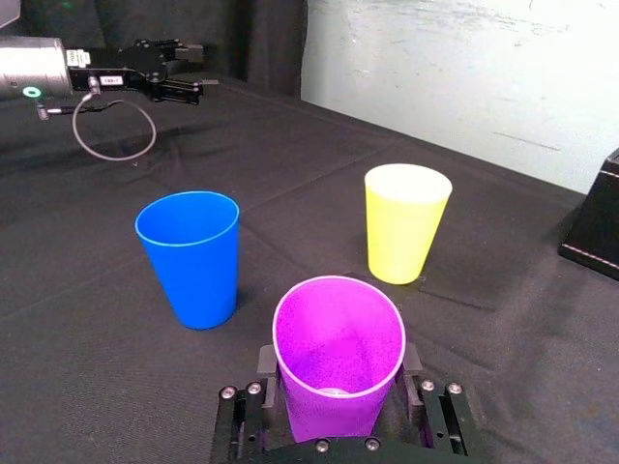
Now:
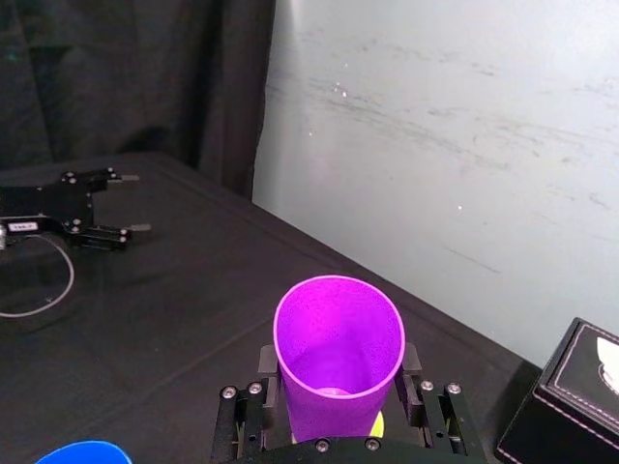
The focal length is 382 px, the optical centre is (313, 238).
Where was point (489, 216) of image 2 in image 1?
[547, 88]
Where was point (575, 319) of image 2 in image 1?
out of view
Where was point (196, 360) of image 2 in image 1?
[269, 197]
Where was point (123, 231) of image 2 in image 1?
[195, 84]
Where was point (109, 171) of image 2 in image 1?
[176, 41]
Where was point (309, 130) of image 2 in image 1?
[353, 35]
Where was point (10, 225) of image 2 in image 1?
[101, 78]
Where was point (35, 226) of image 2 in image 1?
[121, 81]
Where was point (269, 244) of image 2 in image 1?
[323, 126]
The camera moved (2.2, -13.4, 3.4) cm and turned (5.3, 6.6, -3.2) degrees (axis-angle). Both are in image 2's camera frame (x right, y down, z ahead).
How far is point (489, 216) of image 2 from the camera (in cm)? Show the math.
In image 1: (547, 88)
Lens distortion: small
With the camera's turn undone = (547, 88) rotated by (-5.3, -6.6, 3.2) degrees = (491, 146)
Disparity in y = 146 − 216 = -70 px
Pixels from centre = 146 − 238 = -92 px
Depth = (focal length × move down − pixels from centre × move ahead) ÷ disparity = (382 × (-13.4) − (-92) × 3.4) ÷ (-70) = (-5118.8 − (-312.8)) ÷ (-70) = -4806 ÷ (-70) = 68.7 cm
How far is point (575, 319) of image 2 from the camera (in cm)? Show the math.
In image 1: out of view, so can't triangulate
Depth ≈ 37.1 cm
